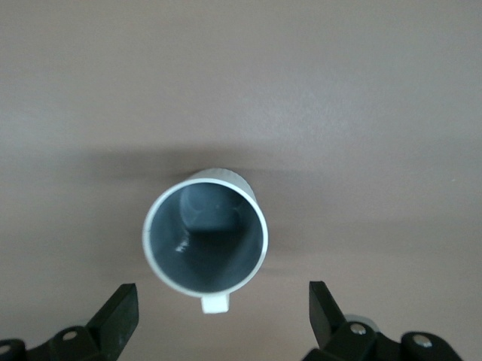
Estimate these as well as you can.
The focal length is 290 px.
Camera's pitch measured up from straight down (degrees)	9°
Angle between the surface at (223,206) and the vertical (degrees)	88°
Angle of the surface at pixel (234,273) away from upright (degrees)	4°
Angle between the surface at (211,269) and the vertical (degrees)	1°
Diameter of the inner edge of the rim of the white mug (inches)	2.8 inches
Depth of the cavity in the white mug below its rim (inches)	3.5 inches
